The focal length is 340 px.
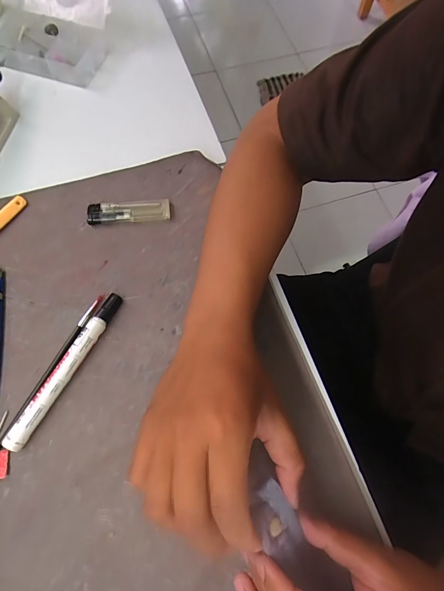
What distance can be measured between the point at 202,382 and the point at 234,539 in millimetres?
86

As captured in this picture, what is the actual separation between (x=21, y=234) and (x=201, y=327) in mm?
221

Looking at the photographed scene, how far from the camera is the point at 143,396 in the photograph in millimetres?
289

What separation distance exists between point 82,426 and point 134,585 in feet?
0.39

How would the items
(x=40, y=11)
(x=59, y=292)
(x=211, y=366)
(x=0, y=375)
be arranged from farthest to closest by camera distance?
(x=40, y=11)
(x=59, y=292)
(x=0, y=375)
(x=211, y=366)

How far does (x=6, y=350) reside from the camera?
30.0cm

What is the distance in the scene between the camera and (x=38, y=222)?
34.5cm

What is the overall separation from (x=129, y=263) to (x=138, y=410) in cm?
13.8

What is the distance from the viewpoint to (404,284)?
0.37 meters

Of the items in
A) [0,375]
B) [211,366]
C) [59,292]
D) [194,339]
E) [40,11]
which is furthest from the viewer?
[40,11]

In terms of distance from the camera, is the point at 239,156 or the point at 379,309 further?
the point at 379,309

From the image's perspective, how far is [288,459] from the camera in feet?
0.71

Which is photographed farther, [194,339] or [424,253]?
[424,253]

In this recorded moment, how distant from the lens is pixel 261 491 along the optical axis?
214 mm

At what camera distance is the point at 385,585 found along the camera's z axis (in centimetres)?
19.9

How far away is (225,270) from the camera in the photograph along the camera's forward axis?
27.2 centimetres

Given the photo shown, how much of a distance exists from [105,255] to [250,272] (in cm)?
15.4

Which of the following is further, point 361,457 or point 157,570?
point 361,457

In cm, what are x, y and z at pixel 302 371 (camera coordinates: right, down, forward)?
(7.7, 7.3, 32.8)

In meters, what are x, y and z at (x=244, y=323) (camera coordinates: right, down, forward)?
(0.017, 0.021, 0.250)

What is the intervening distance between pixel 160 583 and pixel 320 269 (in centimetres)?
79.2

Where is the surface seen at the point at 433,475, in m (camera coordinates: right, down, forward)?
(0.283, 0.241, 0.455)

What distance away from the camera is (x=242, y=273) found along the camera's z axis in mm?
270
